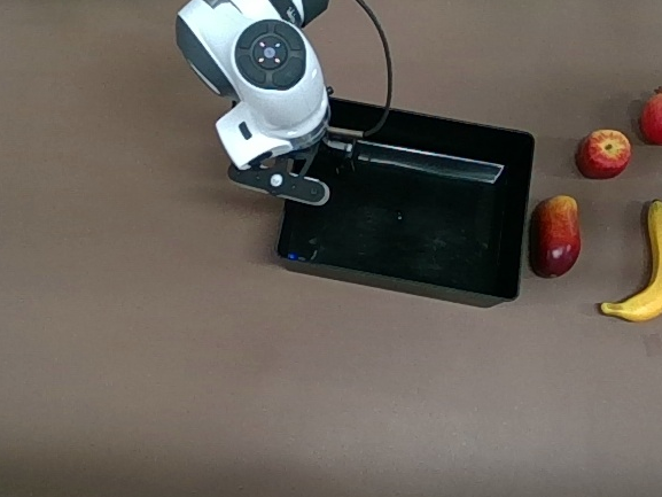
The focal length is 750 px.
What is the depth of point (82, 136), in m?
1.15
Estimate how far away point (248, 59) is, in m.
0.71
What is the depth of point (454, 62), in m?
1.19
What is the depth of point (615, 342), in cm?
104.6
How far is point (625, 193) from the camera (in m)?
1.12
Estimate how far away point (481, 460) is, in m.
1.00
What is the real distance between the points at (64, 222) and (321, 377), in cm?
43.7
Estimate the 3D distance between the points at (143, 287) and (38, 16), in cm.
48.9
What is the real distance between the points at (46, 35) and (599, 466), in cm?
103.3
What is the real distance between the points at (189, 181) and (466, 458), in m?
0.55
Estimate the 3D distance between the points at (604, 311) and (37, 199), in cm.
83.6
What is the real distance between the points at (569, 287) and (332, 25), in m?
0.54
